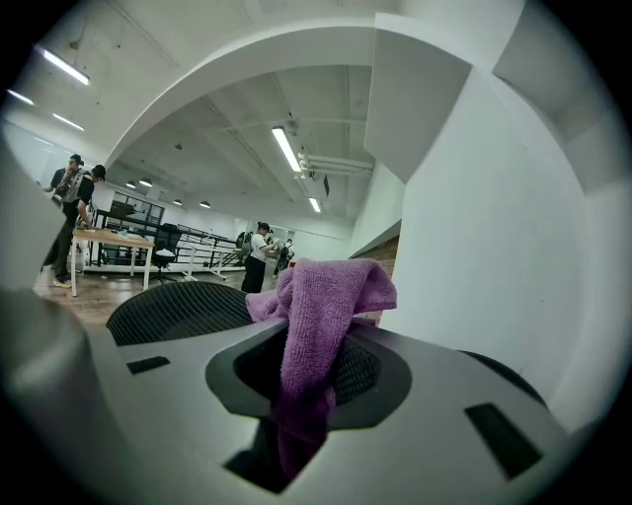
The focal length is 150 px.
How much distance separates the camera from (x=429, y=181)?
28.9 cm

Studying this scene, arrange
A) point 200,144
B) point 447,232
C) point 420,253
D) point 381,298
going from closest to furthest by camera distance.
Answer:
point 381,298 < point 447,232 < point 420,253 < point 200,144

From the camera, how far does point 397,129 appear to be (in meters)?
0.314

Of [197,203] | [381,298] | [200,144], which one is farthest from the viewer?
[197,203]

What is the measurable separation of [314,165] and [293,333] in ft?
10.068

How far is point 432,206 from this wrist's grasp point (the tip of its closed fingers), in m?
0.351

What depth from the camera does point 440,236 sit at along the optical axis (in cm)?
23.0

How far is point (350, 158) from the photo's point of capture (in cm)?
254.8

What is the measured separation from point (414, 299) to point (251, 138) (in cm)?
378.7

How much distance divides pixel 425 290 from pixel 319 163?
2.840 meters

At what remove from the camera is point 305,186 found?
365.0cm

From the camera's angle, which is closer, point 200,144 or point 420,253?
point 420,253

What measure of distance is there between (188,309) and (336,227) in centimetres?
486.1

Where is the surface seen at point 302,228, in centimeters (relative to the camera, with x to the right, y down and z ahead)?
(-31.7, -63.2, 482.3)

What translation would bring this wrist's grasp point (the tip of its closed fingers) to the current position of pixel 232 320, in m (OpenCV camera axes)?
(-0.065, 0.013, 0.011)

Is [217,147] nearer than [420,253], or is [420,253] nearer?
[420,253]

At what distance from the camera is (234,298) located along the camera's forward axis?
136mm

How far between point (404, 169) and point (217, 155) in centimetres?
438.2

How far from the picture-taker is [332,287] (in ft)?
0.288

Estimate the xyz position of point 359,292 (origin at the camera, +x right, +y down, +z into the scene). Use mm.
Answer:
(31, 29, 93)

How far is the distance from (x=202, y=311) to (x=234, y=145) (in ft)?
13.504

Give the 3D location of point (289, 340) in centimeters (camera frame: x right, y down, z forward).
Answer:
(-1.3, 5.3, 7.6)

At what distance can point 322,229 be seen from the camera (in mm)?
4836

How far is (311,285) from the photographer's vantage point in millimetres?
87

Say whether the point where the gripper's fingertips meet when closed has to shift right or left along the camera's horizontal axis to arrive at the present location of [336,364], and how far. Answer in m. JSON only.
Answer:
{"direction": "right", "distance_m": 0.022}

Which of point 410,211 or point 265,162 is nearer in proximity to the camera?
point 410,211

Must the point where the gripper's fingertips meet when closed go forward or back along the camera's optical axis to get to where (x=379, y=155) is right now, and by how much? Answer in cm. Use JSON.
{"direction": "forward", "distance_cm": 35.7}
